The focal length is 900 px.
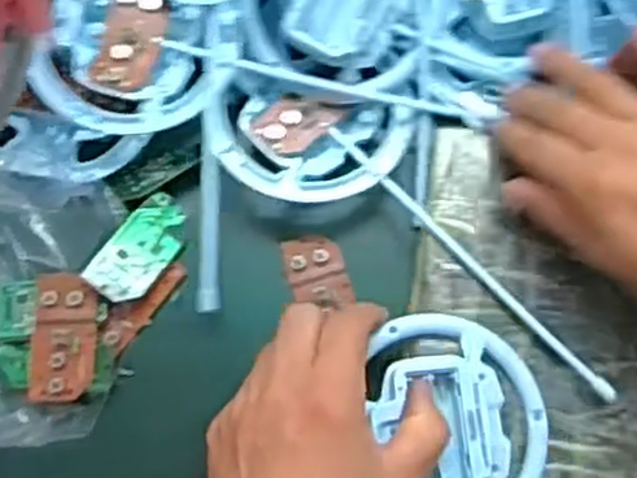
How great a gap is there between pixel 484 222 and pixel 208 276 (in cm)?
14.1

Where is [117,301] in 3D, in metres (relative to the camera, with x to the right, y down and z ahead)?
(-0.099, 0.031, 0.453)

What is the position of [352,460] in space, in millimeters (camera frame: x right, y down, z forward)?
(14, 89, 369)

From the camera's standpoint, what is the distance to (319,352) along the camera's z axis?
39.2 centimetres

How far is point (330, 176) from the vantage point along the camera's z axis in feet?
1.519

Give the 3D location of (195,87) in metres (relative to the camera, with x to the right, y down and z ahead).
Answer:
(-0.062, -0.076, 0.456)

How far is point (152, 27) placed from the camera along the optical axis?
46.4 centimetres

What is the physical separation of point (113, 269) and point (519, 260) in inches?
7.96

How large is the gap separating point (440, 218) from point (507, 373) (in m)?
0.083

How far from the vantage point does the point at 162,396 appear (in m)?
0.466

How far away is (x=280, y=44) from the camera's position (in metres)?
0.476

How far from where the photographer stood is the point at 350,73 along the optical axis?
0.463 metres

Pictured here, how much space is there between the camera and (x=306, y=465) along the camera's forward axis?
365mm

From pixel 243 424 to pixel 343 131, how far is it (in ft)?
0.540

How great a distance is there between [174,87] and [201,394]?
0.157 m

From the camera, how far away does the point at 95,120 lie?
0.452 meters

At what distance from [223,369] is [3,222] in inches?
5.34

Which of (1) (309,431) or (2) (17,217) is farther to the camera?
(2) (17,217)

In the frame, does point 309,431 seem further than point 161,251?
No

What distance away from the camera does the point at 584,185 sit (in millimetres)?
395
